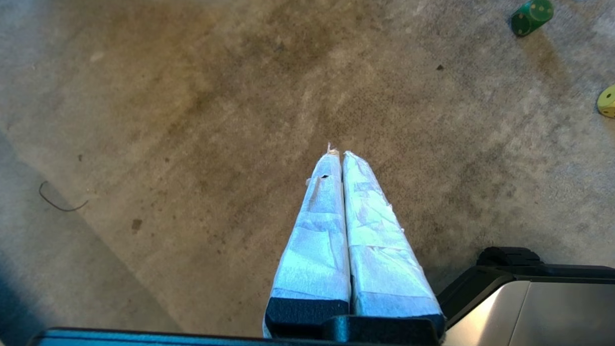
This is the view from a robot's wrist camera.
Question: How far into the scene is pixel column 256, row 125, counting from the camera? A rough figure will do.
Answer: It's 63 centimetres away.

Question: Pixel column 518, row 287 — depth? A rough figure will do.
Answer: Maybe 36 centimetres.

Question: Guess how far pixel column 99, row 49 is from the lens. A rough figure will do.
Answer: Somewhere near 64 centimetres.

Question: From where this photo was taken, how far away is pixel column 241, row 88? A rough figure will do.
Answer: Close to 63 centimetres.

Question: What's the range from the camera to pixel column 583, row 238? A rough figure will do.
Answer: Maybe 61 centimetres.

Question: how far apart pixel column 256, row 125 and pixel column 99, row 49
A rough figure will do.
Answer: Approximately 35 centimetres.

Question: If I'm looking through this camera, how far away is pixel column 533, row 249? A rough figure will do.
Answer: That's 61 centimetres.

Question: Find the depth of pixel column 532, row 78. A rough figure will do.
Answer: Its depth is about 62 centimetres.

